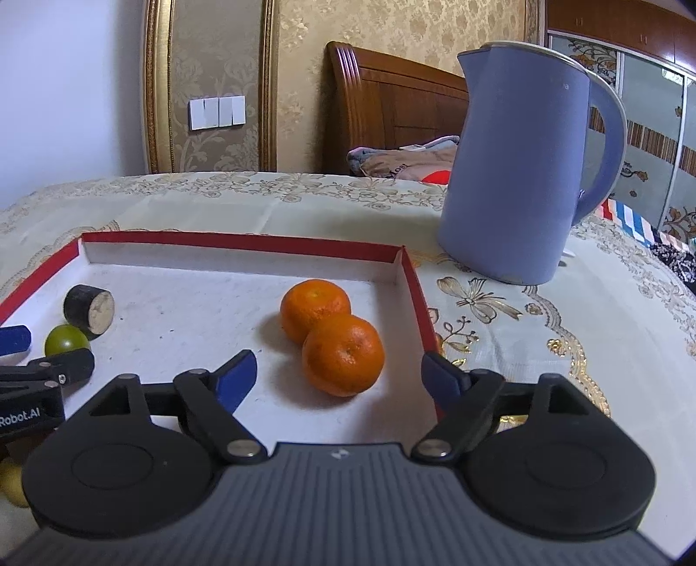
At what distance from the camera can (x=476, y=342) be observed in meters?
0.213

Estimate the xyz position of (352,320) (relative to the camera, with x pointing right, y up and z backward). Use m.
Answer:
(0.007, -0.023, -0.167)

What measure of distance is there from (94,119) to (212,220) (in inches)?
27.89

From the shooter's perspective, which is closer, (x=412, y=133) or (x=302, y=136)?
(x=302, y=136)

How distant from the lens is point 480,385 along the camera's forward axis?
0.084m

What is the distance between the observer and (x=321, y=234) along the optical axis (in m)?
0.345

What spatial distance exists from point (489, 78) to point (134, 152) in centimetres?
93.7

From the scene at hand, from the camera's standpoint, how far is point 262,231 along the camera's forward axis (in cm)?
34.3

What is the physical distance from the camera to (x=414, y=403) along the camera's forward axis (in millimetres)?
167

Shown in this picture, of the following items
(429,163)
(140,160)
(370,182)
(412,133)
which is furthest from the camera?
(412,133)

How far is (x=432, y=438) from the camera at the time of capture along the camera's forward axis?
0.197 ft

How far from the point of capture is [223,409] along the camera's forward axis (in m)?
0.071

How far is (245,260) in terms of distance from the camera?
26.0 cm

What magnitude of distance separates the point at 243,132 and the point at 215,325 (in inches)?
33.69

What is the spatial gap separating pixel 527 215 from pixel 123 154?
0.992m

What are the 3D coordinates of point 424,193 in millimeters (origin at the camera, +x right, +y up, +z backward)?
(138, 132, -496)

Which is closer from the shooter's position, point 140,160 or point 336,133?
point 140,160

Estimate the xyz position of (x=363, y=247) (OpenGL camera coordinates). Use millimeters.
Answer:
(19, 22, -255)

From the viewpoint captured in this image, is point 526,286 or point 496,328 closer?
point 496,328

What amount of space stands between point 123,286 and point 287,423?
0.194 m

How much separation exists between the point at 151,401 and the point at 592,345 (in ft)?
0.982

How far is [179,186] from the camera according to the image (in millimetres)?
474

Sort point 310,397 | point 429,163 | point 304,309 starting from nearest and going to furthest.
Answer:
point 310,397 → point 304,309 → point 429,163
